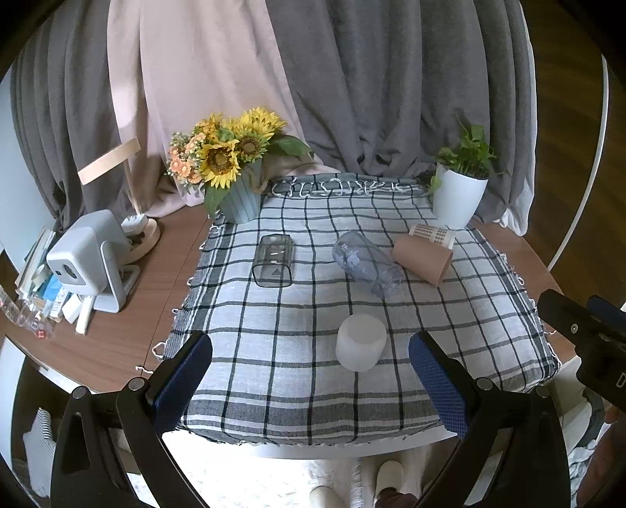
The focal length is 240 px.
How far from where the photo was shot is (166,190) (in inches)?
26.48

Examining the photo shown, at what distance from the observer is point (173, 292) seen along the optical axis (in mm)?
431

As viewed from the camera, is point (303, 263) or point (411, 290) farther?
point (303, 263)

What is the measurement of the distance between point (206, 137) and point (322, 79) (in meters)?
0.30

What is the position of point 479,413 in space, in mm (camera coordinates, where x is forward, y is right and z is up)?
(50, 52, -46)

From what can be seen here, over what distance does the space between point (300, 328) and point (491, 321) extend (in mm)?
345

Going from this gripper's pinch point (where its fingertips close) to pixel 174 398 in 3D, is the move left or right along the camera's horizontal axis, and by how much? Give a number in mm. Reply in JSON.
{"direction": "left", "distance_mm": 49}

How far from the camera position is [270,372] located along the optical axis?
314mm

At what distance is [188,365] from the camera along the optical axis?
0.08 meters

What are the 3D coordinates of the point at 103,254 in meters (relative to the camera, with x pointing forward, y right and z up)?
(0.331, -0.393, 0.022)

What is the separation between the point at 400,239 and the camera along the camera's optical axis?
1.399 feet

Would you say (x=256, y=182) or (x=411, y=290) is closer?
(x=411, y=290)

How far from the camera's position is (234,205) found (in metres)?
0.54

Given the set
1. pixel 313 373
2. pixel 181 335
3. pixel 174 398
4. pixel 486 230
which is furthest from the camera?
pixel 486 230

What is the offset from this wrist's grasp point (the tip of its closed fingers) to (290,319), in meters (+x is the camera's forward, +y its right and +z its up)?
(0.249, -0.031, -0.051)

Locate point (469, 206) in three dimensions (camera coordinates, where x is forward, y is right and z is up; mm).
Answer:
(484, 390, 146)

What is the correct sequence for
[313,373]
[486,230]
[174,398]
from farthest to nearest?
[486,230] > [313,373] > [174,398]

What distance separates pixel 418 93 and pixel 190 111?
0.56 metres

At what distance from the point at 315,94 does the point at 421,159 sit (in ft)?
1.25

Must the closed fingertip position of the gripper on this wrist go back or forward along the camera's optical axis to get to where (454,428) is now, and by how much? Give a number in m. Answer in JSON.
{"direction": "back", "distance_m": 0.071}

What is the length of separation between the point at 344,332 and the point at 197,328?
0.25 metres

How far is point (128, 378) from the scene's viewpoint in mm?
291

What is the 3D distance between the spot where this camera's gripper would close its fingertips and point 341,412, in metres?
0.21

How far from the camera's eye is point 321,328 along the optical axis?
0.36 metres

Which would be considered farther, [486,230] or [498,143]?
[486,230]

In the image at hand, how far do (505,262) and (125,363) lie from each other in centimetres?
82.6

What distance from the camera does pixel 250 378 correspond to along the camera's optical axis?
1.006ft
